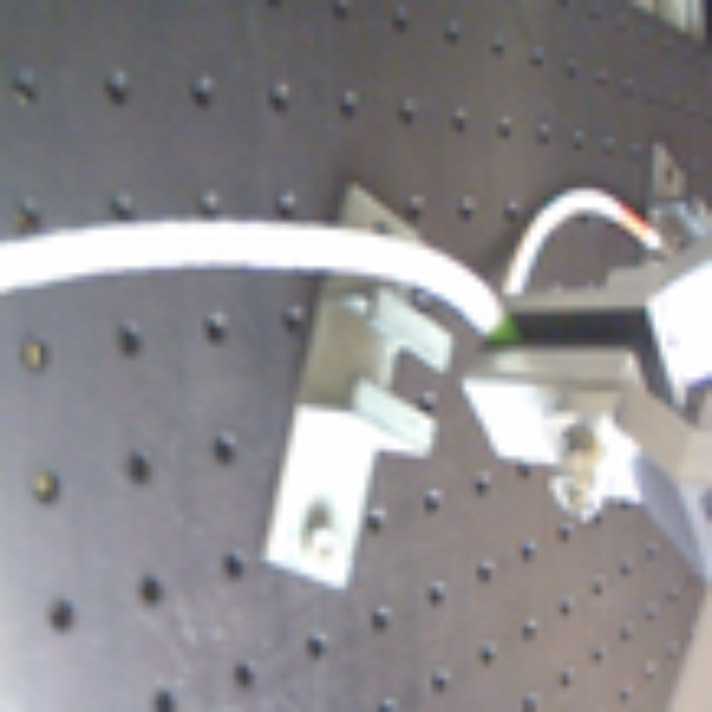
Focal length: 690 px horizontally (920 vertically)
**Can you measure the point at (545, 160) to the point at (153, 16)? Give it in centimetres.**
I'd say 16.5 cm.

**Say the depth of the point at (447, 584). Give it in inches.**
Estimated at 9.2 in.

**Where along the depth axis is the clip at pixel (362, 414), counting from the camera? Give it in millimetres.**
The clip at pixel (362, 414) sits about 179 mm away.

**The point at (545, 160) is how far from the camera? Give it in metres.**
About 0.270 m.

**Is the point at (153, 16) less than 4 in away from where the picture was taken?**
no

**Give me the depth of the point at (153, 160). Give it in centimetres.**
17.3 cm.

